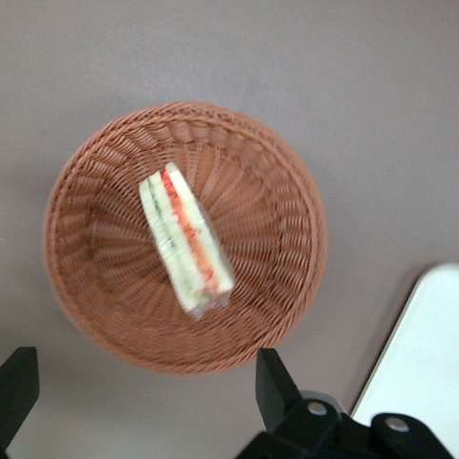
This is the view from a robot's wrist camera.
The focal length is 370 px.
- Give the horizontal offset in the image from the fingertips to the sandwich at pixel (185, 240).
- 2.0 centimeters to the right
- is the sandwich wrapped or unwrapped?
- wrapped in clear plastic
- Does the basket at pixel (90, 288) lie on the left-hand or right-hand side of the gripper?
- left
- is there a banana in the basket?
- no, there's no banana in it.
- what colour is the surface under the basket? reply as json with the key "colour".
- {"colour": "grey"}
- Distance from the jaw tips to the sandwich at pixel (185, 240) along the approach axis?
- 17.9 centimeters
